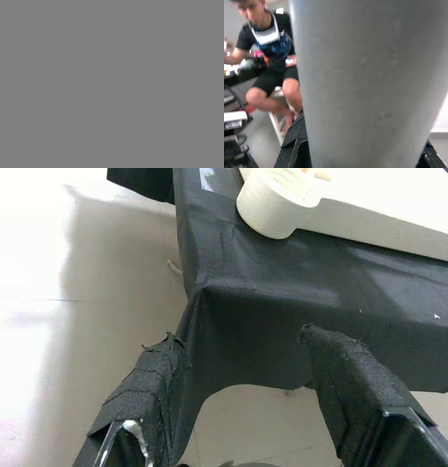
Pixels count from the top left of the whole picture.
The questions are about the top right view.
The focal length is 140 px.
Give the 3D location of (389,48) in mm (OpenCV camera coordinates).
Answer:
(17, -11, 44)

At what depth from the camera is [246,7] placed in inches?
33.17

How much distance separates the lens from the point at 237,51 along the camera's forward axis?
38.84 inches

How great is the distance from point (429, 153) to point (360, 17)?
0.066 metres

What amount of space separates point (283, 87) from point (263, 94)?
0.542 ft

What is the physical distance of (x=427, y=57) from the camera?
0.148 ft

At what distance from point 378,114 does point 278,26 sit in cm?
109.5

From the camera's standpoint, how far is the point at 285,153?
0.061 metres

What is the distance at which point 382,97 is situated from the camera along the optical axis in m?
0.049

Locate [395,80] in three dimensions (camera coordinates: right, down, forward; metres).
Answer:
(0.019, -0.001, 0.047)

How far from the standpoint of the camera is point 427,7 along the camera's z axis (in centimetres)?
4.2

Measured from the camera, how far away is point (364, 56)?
4.5 cm

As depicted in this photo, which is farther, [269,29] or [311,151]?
[269,29]

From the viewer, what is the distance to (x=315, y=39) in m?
0.046

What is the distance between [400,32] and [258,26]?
1.118m

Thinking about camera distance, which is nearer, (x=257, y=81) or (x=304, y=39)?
(x=304, y=39)

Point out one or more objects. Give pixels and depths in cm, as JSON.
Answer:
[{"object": "seated person", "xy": [269, 59], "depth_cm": 105.4}]
